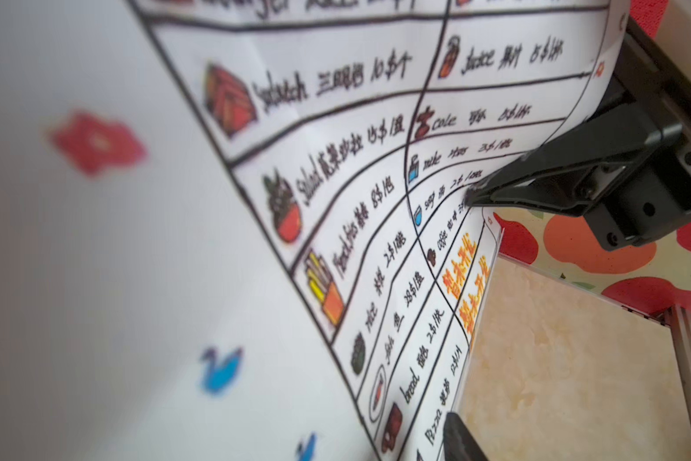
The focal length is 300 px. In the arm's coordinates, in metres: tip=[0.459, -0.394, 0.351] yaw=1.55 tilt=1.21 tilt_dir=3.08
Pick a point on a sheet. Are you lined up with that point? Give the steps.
Sheet: at (334, 183)
Going straight down, the gripper lands at: (384, 430)
Error right in the picture ≈ -0.018 m
Error up in the picture ≈ 0.038 m
Picture right, in the arm's axes = (cos(yaw), sin(yaw)) = (cos(1.55), sin(1.55)) = (0.021, 1.000)
Picture up, in the arm's axes = (-sin(yaw), cos(yaw)) = (-1.000, 0.021)
Move = error right × picture right + error up × picture up = -0.018 × (0.021, 1.000) + 0.038 × (-1.000, 0.021) = (-0.038, -0.017) m
Target = tip + move = (0.459, -0.394) + (-0.038, -0.017) = (0.421, -0.411) m
Distance to move = √((-0.038)² + (-0.017)²) = 0.042 m
Lined up (within 0.02 m)? 0.042 ≥ 0.02, so no
